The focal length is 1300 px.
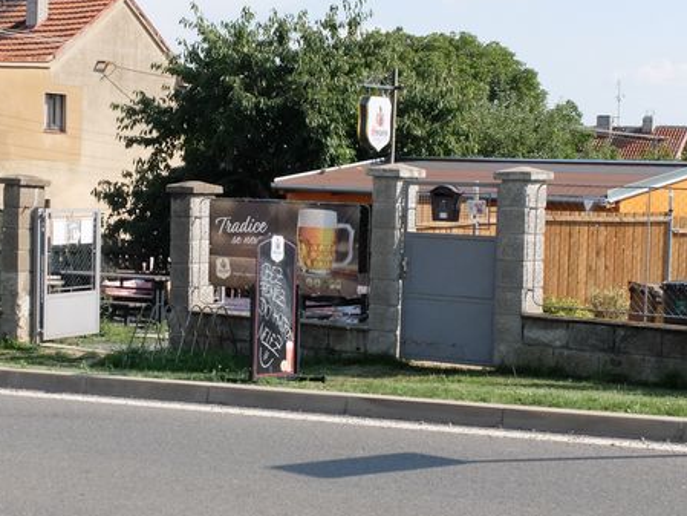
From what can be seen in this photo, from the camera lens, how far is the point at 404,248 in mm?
15174

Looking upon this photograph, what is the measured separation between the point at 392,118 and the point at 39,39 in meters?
17.7

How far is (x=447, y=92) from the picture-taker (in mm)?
30837

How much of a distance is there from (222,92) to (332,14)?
3588 mm

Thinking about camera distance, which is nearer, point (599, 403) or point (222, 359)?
point (599, 403)

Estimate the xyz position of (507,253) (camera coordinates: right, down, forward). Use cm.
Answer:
(183, -5, 1451)

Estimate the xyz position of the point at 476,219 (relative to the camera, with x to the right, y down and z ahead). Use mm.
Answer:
(2140, -615, 20826)

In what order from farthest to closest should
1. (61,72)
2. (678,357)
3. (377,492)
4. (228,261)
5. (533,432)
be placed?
(61,72) > (228,261) > (678,357) > (533,432) > (377,492)

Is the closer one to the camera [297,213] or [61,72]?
[297,213]

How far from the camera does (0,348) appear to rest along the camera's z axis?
1764cm

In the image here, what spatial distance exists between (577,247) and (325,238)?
6.36 meters

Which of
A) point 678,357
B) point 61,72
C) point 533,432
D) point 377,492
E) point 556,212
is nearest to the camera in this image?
point 377,492

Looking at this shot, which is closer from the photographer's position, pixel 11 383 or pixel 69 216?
pixel 11 383

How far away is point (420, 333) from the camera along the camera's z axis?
15.2 m

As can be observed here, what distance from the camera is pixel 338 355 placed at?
50.8ft

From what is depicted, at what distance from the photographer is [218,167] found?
29476 mm

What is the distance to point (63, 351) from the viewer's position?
17.0m

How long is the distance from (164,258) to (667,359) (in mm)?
17144

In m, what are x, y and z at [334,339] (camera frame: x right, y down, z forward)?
(-0.11, 0.97, 15.55)

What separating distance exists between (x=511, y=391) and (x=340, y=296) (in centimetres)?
363

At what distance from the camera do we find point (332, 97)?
2841 cm

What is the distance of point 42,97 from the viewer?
39865 mm

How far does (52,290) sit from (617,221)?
29.4 ft
